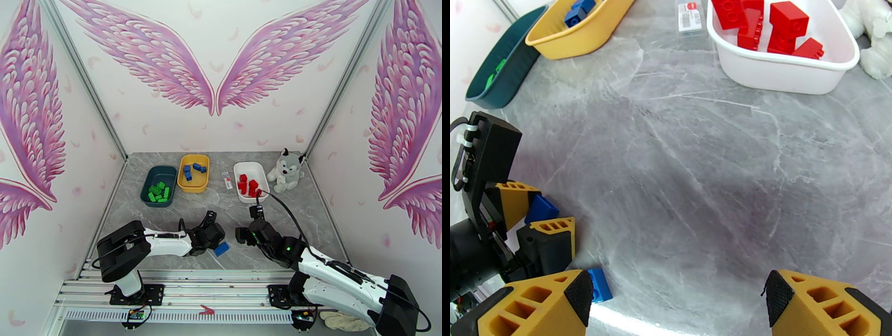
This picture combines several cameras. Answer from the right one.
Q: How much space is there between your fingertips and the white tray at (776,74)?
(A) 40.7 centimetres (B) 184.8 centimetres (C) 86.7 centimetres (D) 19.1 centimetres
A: D
